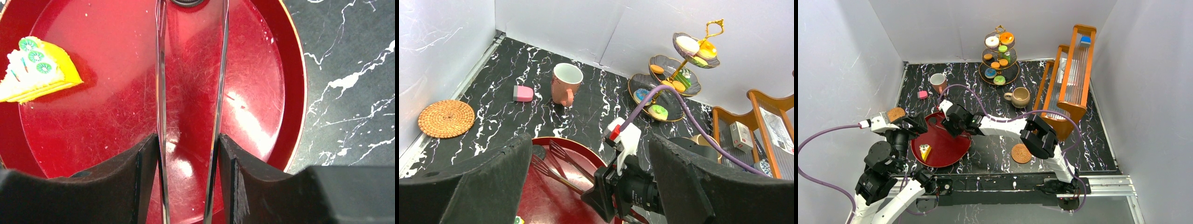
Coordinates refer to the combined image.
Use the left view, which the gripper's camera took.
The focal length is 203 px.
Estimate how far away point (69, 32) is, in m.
0.211
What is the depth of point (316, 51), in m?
0.194
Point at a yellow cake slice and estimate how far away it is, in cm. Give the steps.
Pixel: (37, 70)
Opposite edges: (23, 38), (42, 95)
Span in pixels = sqrt((42 - 23)^2 + (95 - 38)^2) = 60 px
Actual span ≈ 5.5 cm
Depth = focal length * actual span / span in pixels = 203 * 5.5 / 60 = 18.6 cm
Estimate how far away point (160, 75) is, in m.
0.203
